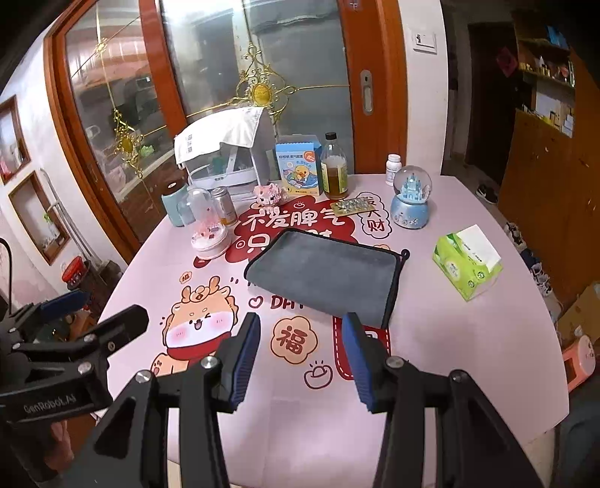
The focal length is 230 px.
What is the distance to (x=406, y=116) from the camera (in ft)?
1.998

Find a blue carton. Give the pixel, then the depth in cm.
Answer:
(300, 168), 64.7 cm

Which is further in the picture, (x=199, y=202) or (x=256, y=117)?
(x=256, y=117)

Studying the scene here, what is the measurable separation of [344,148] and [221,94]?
493 mm

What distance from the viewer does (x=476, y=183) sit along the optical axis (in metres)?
2.097

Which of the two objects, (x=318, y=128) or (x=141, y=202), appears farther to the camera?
(x=141, y=202)

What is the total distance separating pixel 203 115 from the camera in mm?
676

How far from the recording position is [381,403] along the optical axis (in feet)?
0.216

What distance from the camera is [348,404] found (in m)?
0.284

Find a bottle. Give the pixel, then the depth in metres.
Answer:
[335,168], 0.594 metres

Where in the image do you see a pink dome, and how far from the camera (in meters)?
[208, 233], 0.538 meters

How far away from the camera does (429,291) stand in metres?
0.399

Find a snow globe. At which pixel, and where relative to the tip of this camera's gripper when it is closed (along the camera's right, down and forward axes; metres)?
[411,199], offset (0.265, -0.178, 0.366)

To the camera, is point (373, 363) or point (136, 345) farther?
point (136, 345)

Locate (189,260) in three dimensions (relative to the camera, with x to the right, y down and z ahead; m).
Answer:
(-0.299, 0.008, 0.564)

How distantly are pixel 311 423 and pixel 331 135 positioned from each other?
63.2 cm

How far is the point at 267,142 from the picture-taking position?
69.5 cm

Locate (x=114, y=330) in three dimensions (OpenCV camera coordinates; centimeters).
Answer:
(-10.2, 4.0, 9.0)

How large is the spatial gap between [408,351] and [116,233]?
157.2cm

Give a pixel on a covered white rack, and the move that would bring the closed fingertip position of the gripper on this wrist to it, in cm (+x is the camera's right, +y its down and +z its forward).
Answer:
(228, 158), offset (-22.4, -34.3, 51.0)

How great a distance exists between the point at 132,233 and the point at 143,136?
2.132 ft

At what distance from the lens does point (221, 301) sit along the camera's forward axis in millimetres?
455

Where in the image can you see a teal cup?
(174, 204)
